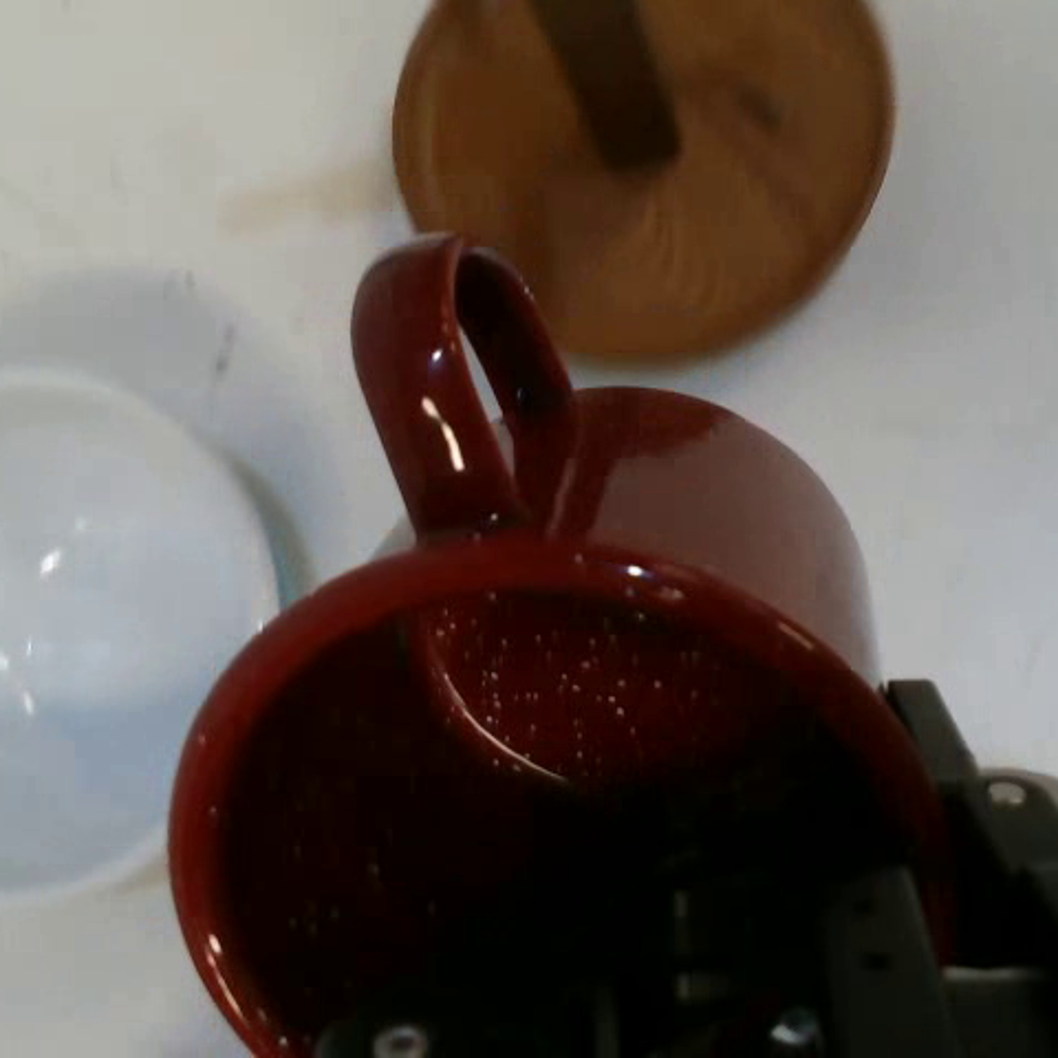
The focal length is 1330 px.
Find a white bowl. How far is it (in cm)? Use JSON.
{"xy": [58, 627], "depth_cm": 42.1}
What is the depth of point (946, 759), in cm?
14.9
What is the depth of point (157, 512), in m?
0.417
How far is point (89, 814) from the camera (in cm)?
40.8
